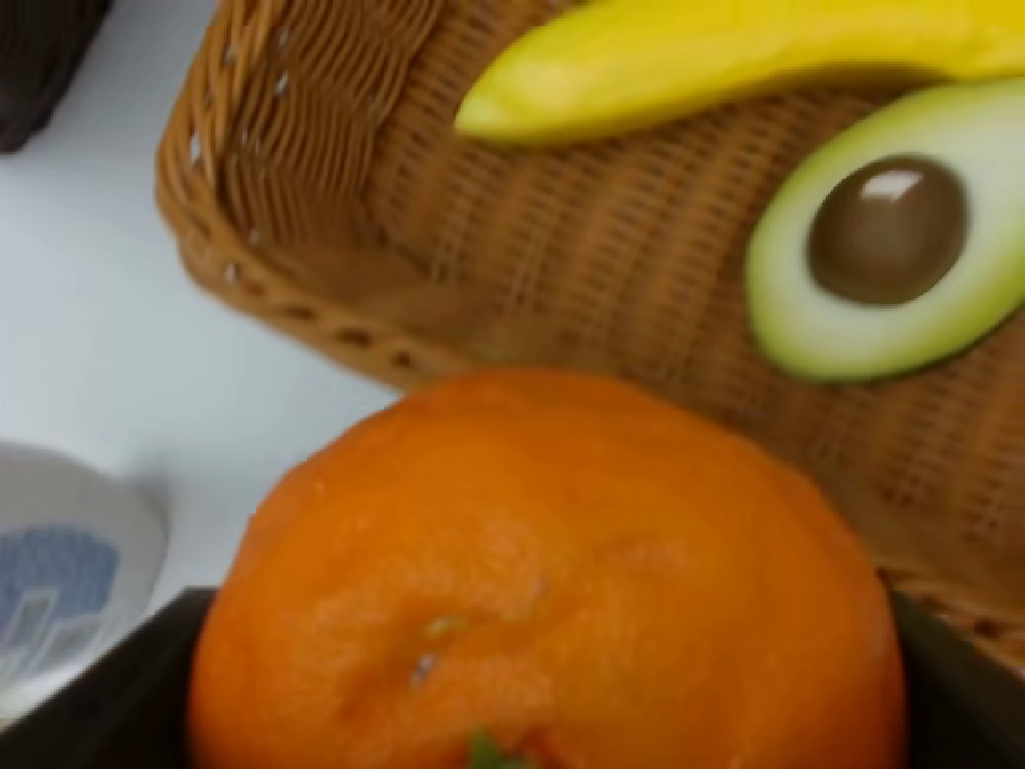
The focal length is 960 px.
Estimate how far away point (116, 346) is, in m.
0.287
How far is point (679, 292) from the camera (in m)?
0.277
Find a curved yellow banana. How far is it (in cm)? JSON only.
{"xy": [719, 64], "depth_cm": 25.0}
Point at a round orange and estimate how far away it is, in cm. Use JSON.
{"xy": [546, 577], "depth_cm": 8.1}
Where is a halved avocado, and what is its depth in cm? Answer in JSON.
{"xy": [891, 263], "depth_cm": 23.4}
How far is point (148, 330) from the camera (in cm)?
28.7
